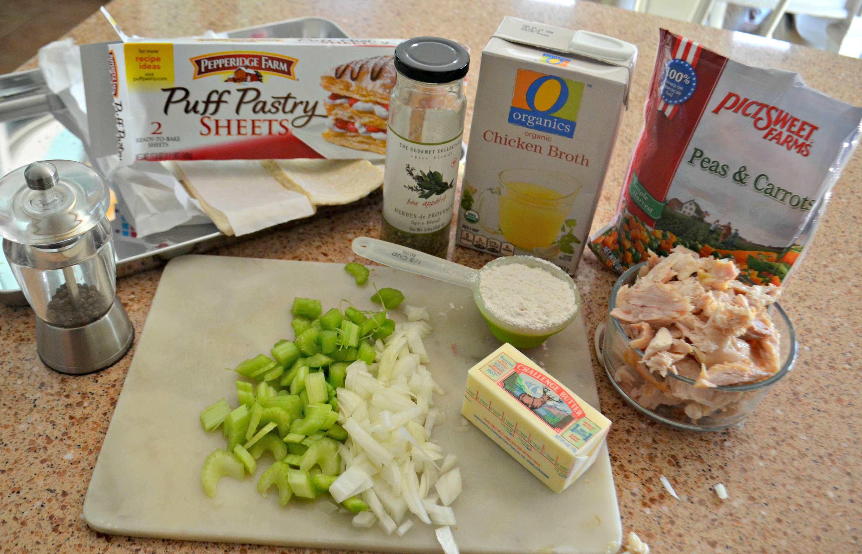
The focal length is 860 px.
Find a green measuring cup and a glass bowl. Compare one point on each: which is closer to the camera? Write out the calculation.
Green measuring cup: at (468, 281), depth ≈ 63.6 cm
Glass bowl: at (679, 386), depth ≈ 55.2 cm
Compare the depths: 55.2 < 63.6
Answer: glass bowl
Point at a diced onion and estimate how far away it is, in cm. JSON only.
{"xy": [397, 437], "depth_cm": 54.4}
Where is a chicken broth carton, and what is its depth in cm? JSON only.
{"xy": [542, 140], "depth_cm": 61.3}
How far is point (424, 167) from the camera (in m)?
0.611
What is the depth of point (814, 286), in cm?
68.9
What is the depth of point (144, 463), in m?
0.537
